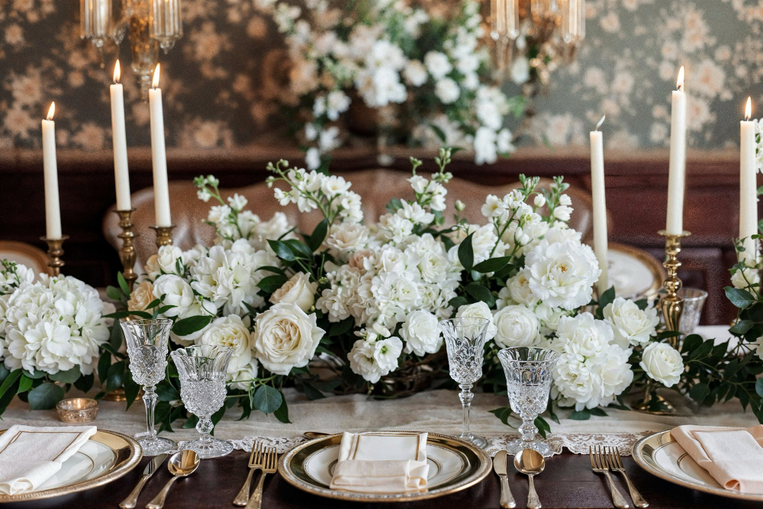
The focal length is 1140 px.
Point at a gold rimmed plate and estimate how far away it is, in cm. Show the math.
Position in the image: (440, 459)
Opposite edges: (278, 470), (489, 467)
Apparent span = sqrt((489 - 278)^2 + (470 - 467)^2) = 211 px
Physical span ≈ 28.9 cm
Depth = focal length * physical span / apparent span = 1140 * 28.9 / 211 = 156.1 cm
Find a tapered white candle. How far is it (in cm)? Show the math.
Position in the image: (598, 204)
Opposite edges: (600, 120), (603, 292)
Apparent span = sqrt((603 - 600)^2 + (292 - 120)^2) = 172 px
Physical span ≈ 29.3 cm
Depth = focal length * physical span / apparent span = 1140 * 29.3 / 172 = 194.2 cm
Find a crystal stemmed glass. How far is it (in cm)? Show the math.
Position in the image: (149, 372)
Opposite edges: (146, 320), (153, 454)
Apparent span = sqrt((153 - 146)^2 + (454 - 320)^2) = 134 px
Physical span ≈ 19.8 cm
Depth = focal length * physical span / apparent span = 1140 * 19.8 / 134 = 168.4 cm
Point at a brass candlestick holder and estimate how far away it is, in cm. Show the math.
Position in the image: (127, 246)
Opposite edges: (125, 211), (130, 291)
Apparent span = sqrt((130 - 125)^2 + (291 - 211)^2) = 80 px
Physical span ≈ 14.3 cm
Depth = focal length * physical span / apparent span = 1140 * 14.3 / 80 = 203.8 cm
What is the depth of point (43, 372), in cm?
187.6
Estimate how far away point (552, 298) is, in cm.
179.2
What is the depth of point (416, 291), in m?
1.781
